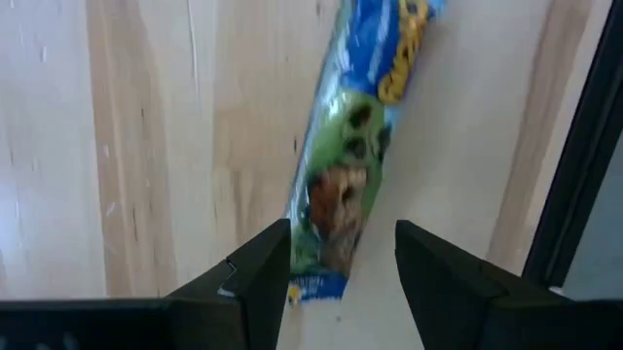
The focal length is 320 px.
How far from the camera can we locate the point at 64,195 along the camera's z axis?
135mm

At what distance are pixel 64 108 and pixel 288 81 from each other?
0.09 meters

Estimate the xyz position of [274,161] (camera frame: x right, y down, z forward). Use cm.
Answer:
(-1.7, -0.7, 13.6)

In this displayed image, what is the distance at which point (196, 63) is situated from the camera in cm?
12.2

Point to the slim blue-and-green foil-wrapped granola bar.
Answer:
(359, 165)

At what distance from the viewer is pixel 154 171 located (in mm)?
134

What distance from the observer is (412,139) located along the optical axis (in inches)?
5.40

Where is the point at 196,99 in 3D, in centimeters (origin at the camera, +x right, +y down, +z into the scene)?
(-4.8, -3.2, 12.6)

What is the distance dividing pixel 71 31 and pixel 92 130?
0.04 m

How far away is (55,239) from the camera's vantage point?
0.14 metres

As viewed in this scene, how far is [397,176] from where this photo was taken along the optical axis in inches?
5.59

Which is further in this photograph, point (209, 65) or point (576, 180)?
point (576, 180)

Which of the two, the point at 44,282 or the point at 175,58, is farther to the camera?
the point at 44,282

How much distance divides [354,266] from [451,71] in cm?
9.9

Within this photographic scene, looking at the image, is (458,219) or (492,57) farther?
(458,219)

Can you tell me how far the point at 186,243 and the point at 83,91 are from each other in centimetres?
7.5

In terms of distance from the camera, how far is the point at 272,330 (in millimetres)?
81

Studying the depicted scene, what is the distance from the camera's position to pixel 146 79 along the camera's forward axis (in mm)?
123
